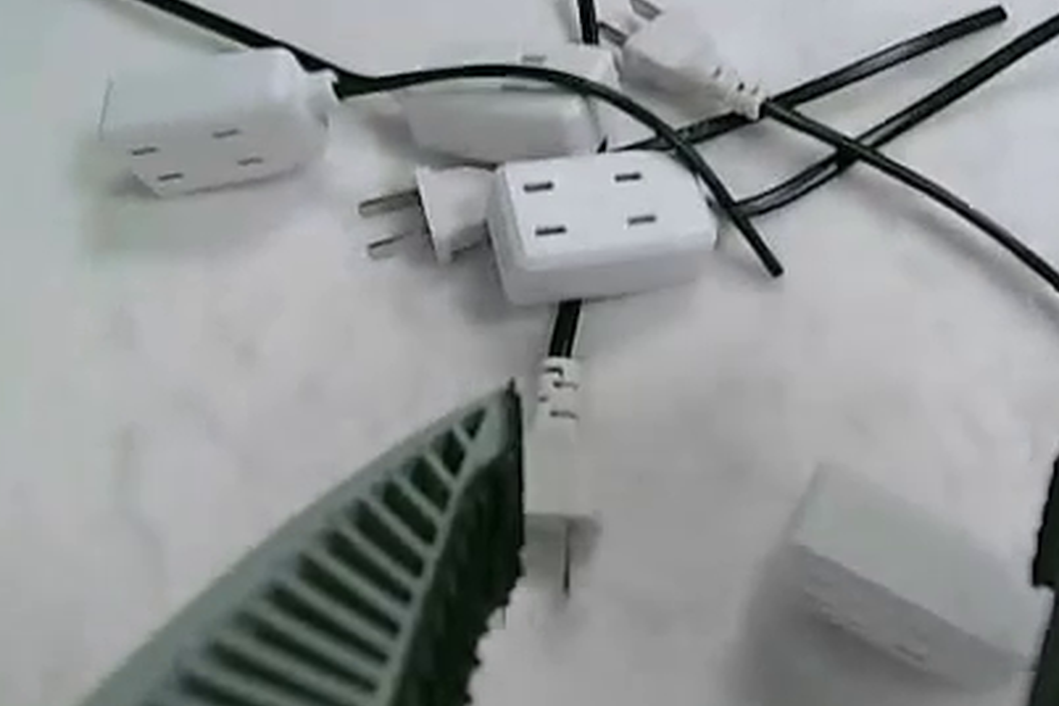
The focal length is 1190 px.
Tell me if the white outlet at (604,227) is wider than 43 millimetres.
no
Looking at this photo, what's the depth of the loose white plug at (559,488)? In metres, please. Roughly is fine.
It's 0.25 metres away.
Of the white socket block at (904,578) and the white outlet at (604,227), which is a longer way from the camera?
That would be the white outlet.
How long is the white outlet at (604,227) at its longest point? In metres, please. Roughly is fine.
Looks like 0.05 metres.
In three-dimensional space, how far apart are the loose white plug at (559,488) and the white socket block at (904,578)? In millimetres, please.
roughly 73 millimetres
